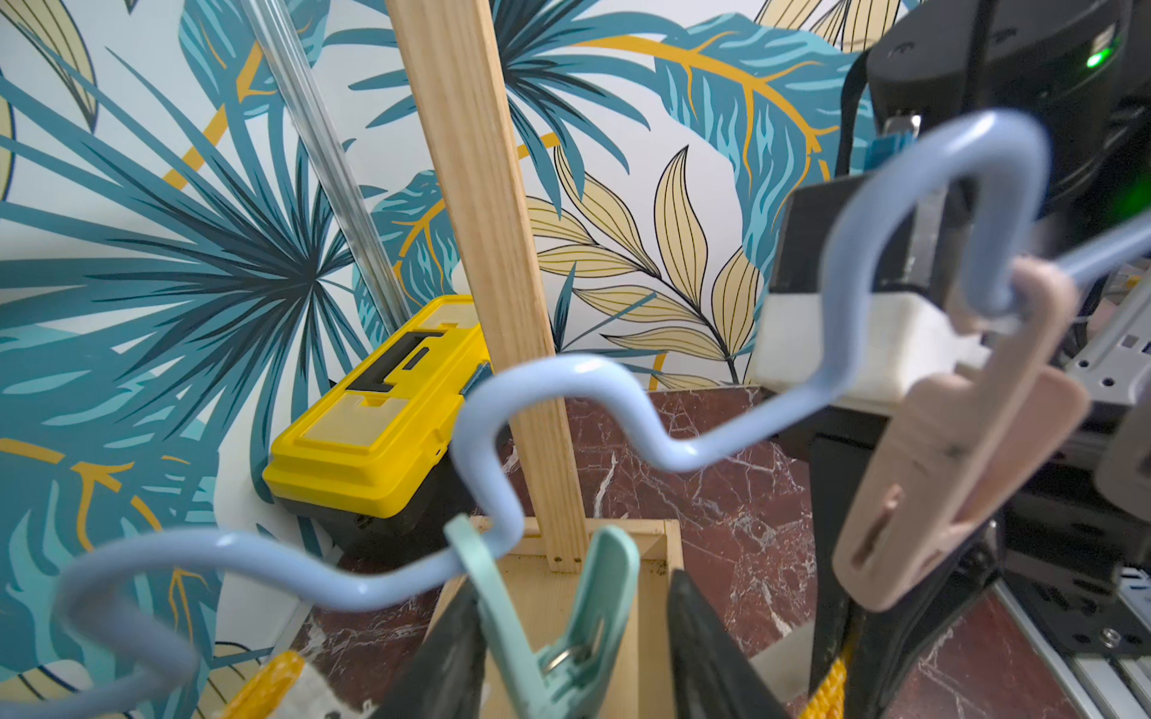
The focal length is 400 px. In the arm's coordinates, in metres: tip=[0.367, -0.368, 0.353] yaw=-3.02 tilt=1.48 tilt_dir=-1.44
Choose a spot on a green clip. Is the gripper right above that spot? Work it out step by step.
Green clip: at (573, 692)
Where the gripper would land: (575, 585)
Error right in the image: about -0.002 m
Error up in the image: about -0.017 m
Image right, in the arm's axes = (cos(yaw), sin(yaw)) = (cos(-3.02), sin(-3.02)) = (-0.993, -0.121)
Image up, in the arm's axes = (-sin(yaw), cos(yaw)) = (0.121, -0.993)
Move = error right * image right + error up * image up = -0.002 * (-0.993, -0.121) + (-0.017) * (0.121, -0.993) = (0.000, 0.017) m
Goal = tip + move = (0.367, -0.368) + (0.000, 0.017) = (0.367, -0.351) m
Distance to move = sqrt(0.000^2 + 0.017^2) = 0.017 m
Lined up (within 0.02 m)? 0.017 < 0.02, so yes
